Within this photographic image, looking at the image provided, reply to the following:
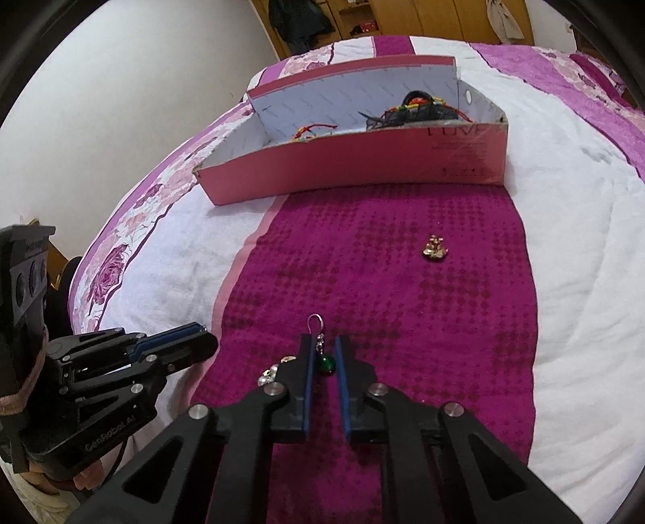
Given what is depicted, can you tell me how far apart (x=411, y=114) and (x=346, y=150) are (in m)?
0.068

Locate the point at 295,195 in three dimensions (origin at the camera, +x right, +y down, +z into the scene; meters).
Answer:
(-0.023, -0.070, 0.195)

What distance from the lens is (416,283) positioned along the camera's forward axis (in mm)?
116

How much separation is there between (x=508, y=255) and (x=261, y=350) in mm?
143

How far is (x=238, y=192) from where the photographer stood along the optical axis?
209mm

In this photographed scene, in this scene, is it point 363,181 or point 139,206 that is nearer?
point 363,181

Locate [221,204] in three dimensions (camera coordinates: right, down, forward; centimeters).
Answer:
(-10.2, -7.6, 22.8)

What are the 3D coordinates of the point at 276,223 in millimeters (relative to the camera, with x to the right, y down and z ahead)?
(-34, -42, 178)

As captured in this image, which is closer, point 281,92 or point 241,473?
point 241,473

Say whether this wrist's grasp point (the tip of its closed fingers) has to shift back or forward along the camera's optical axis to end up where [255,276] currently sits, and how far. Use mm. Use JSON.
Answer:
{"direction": "forward", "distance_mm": 24}

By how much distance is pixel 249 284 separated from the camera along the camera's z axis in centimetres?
15.1

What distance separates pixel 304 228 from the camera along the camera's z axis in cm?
16.3

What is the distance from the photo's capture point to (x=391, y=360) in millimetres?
100

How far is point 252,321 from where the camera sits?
13.6 cm

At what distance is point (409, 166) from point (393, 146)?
1.9 centimetres

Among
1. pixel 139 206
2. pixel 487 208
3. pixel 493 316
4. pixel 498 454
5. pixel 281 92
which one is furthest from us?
pixel 139 206

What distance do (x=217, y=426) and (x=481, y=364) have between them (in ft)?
0.339

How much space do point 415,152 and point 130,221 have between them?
0.471 meters

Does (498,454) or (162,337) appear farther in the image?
(162,337)

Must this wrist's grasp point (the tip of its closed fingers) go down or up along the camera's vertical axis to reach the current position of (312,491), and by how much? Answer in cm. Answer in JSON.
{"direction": "down", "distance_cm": 5.4}

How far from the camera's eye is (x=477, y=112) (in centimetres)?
17.1

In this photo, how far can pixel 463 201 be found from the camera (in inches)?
5.39

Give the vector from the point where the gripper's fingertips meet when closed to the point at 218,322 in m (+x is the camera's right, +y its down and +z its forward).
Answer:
(-0.067, -0.010, 0.016)

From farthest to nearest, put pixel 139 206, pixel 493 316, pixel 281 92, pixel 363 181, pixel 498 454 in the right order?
pixel 139 206, pixel 281 92, pixel 363 181, pixel 493 316, pixel 498 454

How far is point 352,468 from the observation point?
0.079 meters

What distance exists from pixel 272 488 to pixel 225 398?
0.055 m

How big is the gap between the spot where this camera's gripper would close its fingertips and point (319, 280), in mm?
37
